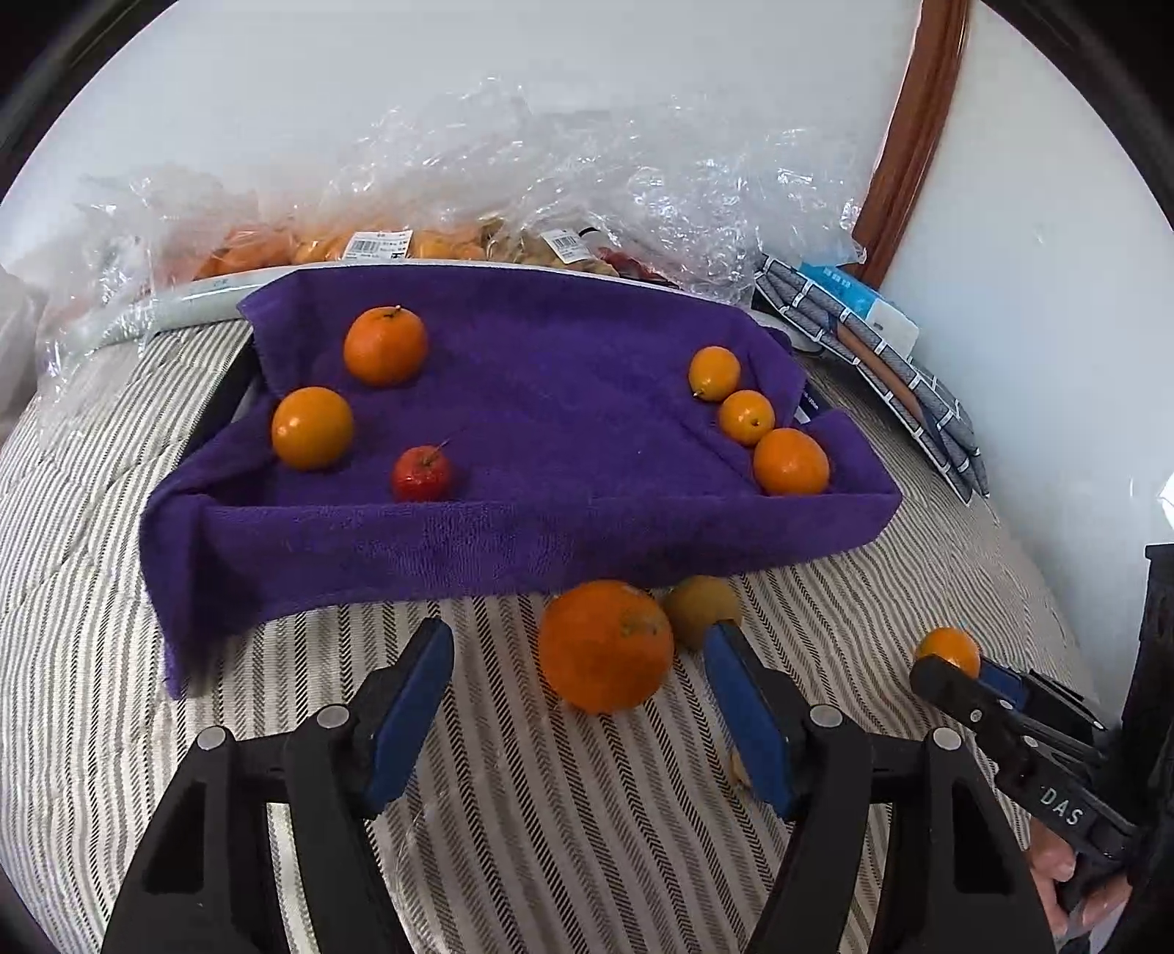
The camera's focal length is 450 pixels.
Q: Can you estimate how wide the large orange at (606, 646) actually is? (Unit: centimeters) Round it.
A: I'd put it at 4 centimeters.
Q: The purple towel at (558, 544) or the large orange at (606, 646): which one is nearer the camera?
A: It looks like the large orange is nearer.
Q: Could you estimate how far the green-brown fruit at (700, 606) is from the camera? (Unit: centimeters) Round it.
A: Roughly 15 centimeters.
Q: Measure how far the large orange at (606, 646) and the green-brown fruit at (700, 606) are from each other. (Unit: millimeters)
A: Approximately 43 millimeters.
